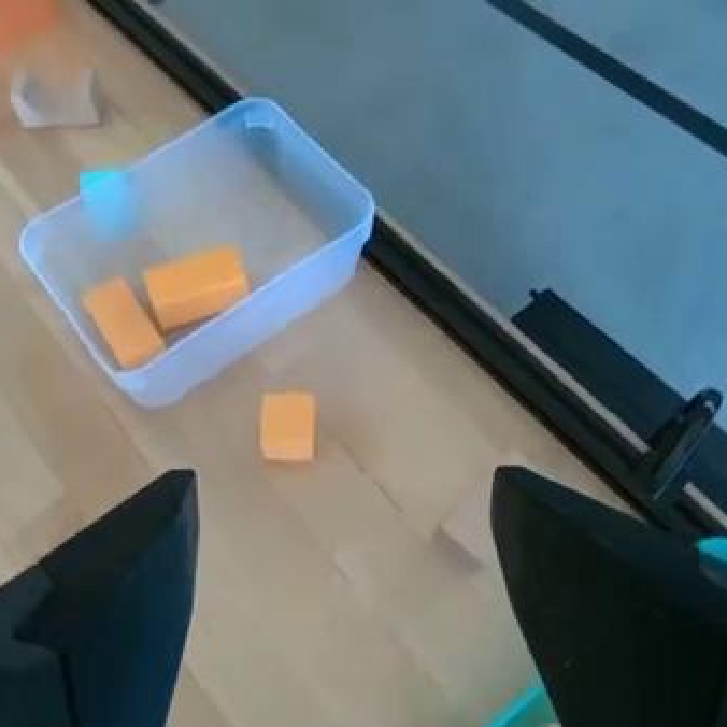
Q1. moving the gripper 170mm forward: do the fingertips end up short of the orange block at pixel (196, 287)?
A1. Yep.

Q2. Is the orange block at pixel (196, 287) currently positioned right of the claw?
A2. Nope.

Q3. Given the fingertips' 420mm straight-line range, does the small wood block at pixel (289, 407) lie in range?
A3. Yep.

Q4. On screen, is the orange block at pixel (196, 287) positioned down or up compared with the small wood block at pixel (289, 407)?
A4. up

